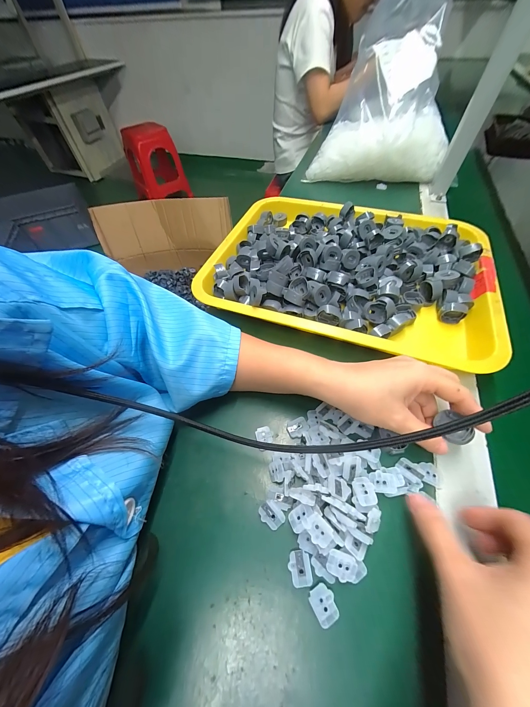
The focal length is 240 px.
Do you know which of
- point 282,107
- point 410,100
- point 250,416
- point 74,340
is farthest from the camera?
point 282,107

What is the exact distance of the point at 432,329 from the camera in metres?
0.32

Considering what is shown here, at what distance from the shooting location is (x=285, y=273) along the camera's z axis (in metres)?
0.31

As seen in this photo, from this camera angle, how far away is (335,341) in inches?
12.18

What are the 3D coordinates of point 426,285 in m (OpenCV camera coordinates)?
(0.219, -0.093, 0.325)

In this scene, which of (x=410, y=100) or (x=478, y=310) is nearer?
(x=478, y=310)

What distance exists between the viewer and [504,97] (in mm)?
1190

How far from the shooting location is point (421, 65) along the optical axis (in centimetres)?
45.7

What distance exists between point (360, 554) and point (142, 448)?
0.611ft

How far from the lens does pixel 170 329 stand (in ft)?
0.80

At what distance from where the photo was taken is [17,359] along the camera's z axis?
0.14 metres

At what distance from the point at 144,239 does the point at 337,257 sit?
3.548ft

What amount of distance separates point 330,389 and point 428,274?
0.25 meters

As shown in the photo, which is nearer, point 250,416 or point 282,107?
point 250,416

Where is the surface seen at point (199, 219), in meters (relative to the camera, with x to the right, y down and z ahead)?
(-0.287, -0.591, 1.054)

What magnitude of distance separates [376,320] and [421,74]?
529 millimetres

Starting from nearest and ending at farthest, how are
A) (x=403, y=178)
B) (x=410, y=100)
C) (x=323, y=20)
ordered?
(x=410, y=100) → (x=403, y=178) → (x=323, y=20)

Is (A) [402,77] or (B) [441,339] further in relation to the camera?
(A) [402,77]

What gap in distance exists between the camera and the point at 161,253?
1148mm

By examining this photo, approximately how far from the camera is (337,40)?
2.937 ft

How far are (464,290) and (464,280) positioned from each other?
0.042ft

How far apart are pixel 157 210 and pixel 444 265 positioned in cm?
111.3

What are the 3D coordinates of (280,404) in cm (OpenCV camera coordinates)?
(1.7, 5.7, 26.7)
